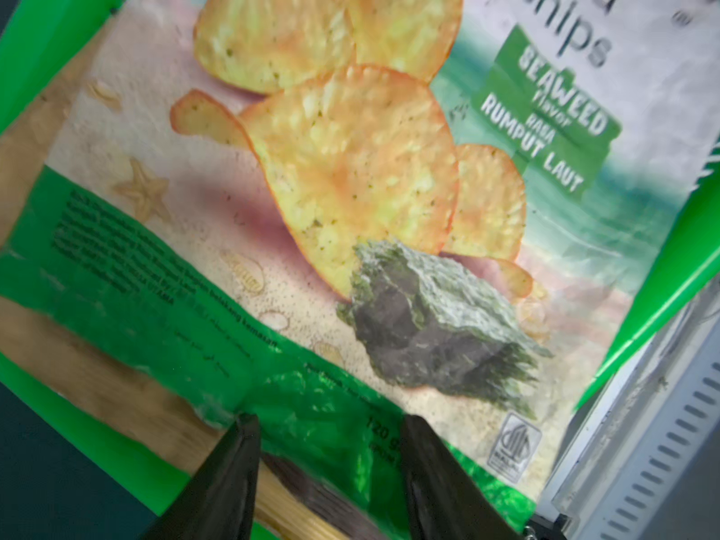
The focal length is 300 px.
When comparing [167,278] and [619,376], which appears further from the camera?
[619,376]

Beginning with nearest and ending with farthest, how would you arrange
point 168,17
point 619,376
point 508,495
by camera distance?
point 168,17, point 508,495, point 619,376

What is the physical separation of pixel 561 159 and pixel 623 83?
2.8cm

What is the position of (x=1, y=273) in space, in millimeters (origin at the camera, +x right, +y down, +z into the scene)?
(-120, 1, 89)

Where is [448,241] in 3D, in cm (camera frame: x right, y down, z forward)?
(2.7, -0.9, 9.7)

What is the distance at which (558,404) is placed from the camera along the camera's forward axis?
0.109 meters

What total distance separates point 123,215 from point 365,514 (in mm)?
116

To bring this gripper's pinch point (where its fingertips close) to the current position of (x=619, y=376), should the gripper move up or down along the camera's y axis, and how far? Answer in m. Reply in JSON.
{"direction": "down", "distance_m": 0.023}

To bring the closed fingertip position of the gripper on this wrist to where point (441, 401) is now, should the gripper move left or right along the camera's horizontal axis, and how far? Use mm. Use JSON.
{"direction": "right", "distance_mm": 34}

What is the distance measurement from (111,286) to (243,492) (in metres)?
0.070

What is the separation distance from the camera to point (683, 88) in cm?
10.2

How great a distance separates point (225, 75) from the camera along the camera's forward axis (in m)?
0.085

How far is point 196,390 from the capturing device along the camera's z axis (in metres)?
0.093

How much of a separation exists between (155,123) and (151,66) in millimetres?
16

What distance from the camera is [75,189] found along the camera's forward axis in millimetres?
86

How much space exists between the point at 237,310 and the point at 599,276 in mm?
118

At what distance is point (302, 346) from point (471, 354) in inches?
2.12

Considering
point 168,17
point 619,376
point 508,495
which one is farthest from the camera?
point 619,376

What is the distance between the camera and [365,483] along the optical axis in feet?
0.313

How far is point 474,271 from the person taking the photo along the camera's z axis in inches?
3.93

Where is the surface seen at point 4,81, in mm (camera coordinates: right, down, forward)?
(-142, -71, 105)

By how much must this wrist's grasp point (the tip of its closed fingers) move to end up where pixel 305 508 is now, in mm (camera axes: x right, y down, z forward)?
(-9, 25, 3)

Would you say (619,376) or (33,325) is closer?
(33,325)

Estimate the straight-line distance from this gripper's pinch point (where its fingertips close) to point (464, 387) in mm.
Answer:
44

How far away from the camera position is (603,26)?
97 millimetres

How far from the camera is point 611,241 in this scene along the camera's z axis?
0.354 ft
